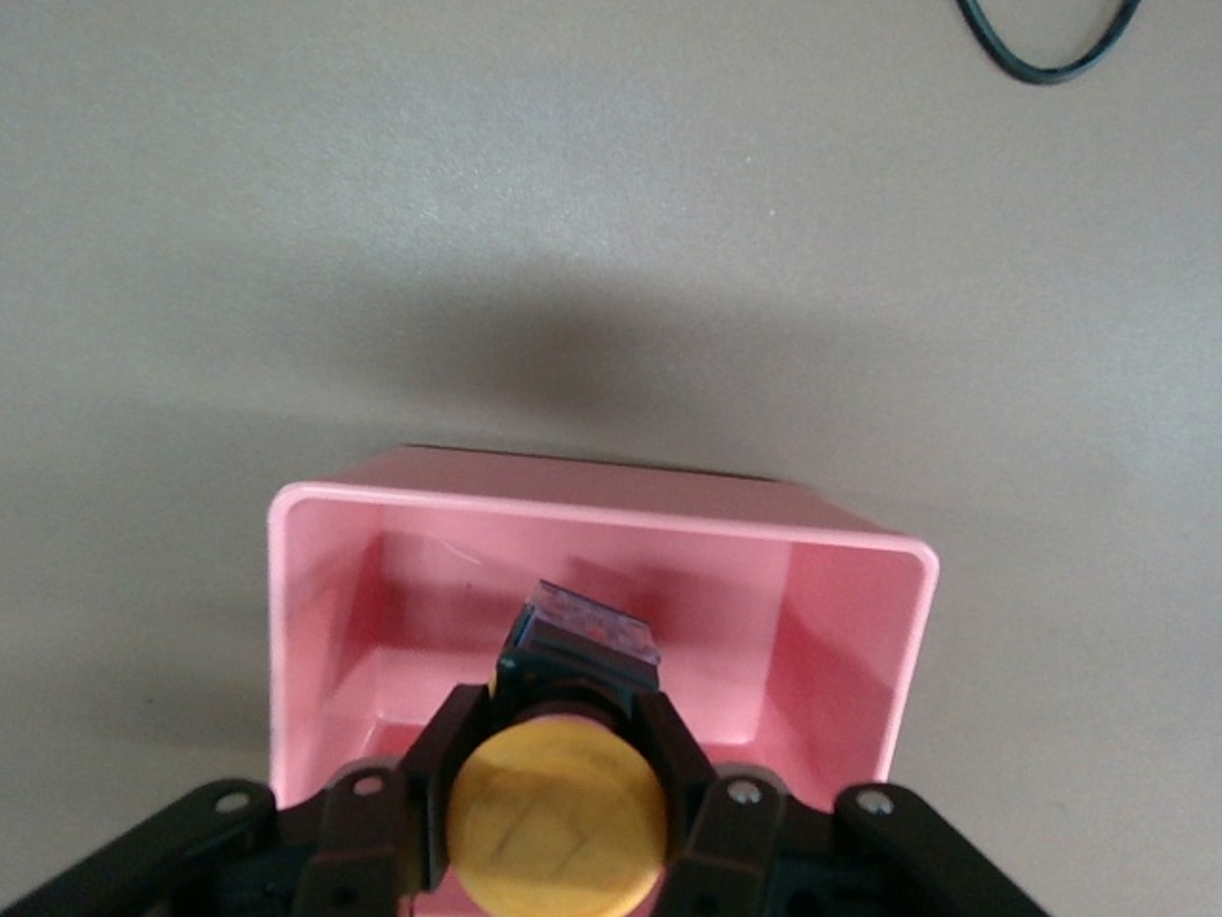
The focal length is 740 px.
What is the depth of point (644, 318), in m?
0.221
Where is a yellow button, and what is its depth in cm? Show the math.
Pixel: (558, 807)
Endpoints: (447, 817), (665, 817)
Apparent size = 665 - 447 = 218 px
Real size: about 3.8 cm
Distance from the camera = focal length * real size / apparent size = 740 * 3.8 / 218 = 12.9 cm
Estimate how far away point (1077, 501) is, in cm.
24.8
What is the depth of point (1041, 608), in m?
0.256
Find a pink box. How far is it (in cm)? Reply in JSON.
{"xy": [783, 602], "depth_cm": 24.0}
